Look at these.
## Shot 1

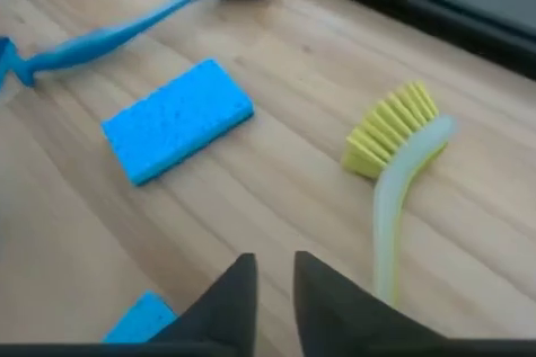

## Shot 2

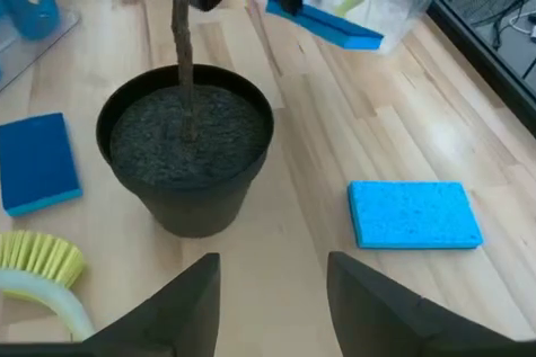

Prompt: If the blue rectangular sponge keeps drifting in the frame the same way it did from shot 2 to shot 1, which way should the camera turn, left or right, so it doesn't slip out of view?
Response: Left.

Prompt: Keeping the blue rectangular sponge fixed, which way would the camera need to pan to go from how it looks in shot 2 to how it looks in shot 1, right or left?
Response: Right.

